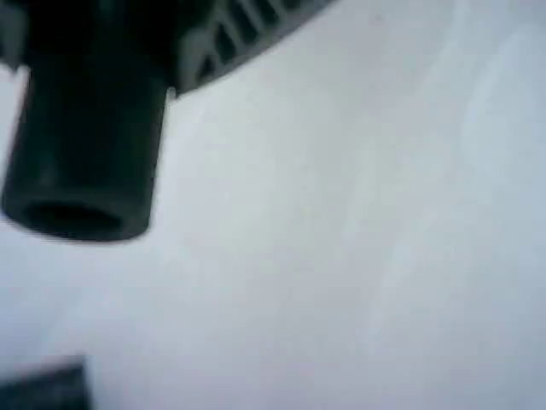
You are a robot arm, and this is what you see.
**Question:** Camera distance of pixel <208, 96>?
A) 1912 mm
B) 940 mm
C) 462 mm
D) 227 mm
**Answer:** D

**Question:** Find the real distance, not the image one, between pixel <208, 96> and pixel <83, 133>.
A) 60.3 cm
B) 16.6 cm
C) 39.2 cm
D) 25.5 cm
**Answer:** B

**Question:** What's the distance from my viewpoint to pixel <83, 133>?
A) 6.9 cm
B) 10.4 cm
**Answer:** A

